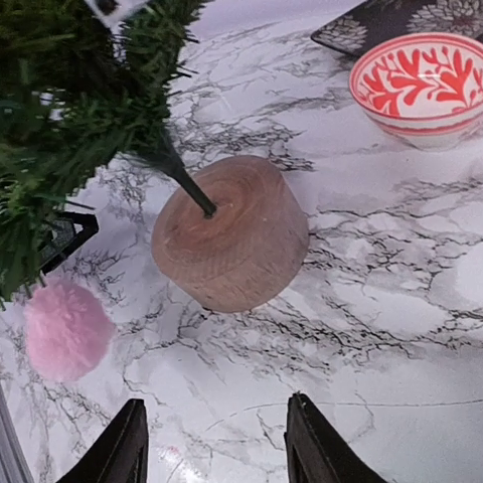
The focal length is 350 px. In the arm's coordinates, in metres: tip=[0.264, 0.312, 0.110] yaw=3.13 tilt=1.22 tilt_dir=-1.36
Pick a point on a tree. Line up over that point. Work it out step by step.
Tree: pixel (24, 95)
Going straight down, the gripper lands at: (318, 439)
Gap right in the image ~ -0.027 m
Gap up in the image ~ 0.087 m
Image right, in the arm's axes = (cos(yaw), sin(yaw)) = (cos(3.13), sin(3.13)) = (-1.000, 0.012)
Image up, in the arm's axes = (-sin(yaw), cos(yaw)) = (-0.012, -1.000)
Move = gap right * image right + gap up * image up = -0.027 * (-1.000, 0.012) + 0.087 * (-0.012, -1.000) = (0.026, -0.087) m
Target = tip + move = (0.264, 0.312) + (0.026, -0.087) = (0.290, 0.225) m
Distance to move = sqrt(0.026**2 + (-0.087)**2) = 0.091 m
Lined up before moving (within 0.02 m)? 0.091 >= 0.02, so no
